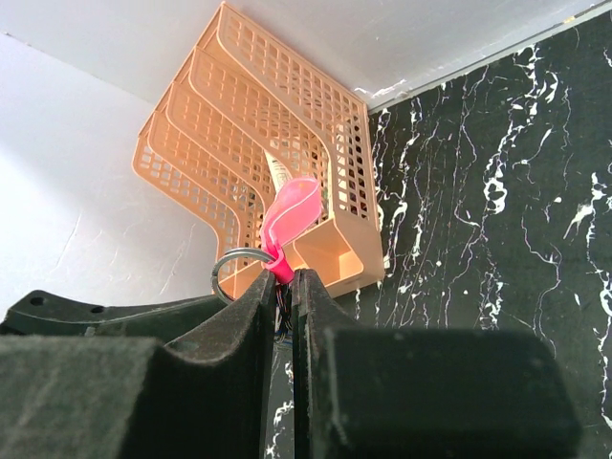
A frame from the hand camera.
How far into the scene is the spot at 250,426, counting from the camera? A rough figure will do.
about 7 centimeters
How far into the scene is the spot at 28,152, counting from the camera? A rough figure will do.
about 64 centimeters
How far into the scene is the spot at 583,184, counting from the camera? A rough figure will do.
about 34 centimeters
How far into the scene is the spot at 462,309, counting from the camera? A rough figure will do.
about 40 centimeters
